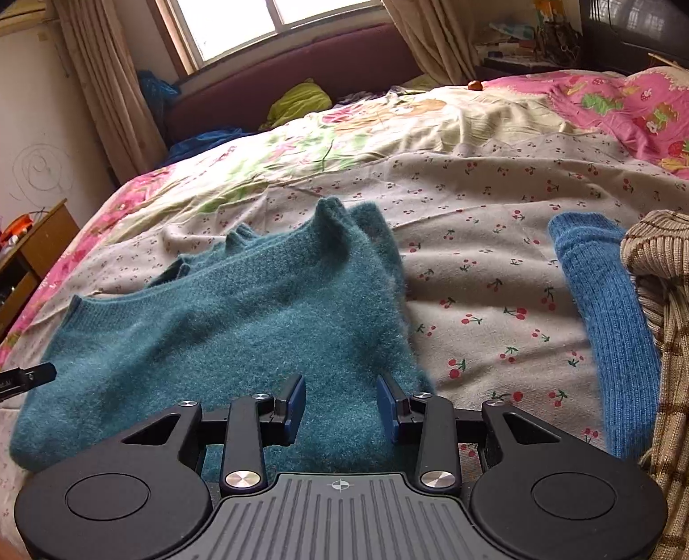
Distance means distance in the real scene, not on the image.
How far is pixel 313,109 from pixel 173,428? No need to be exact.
71 in
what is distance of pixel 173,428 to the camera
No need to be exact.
About 3 in from the camera.
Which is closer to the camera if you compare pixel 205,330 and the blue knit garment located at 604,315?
That would be the blue knit garment located at 604,315.
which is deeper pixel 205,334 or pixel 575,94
Farther: pixel 575,94
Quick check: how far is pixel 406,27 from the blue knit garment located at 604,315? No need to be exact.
Straight line: 75 in.
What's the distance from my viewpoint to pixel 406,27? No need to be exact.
It's about 56 in away.
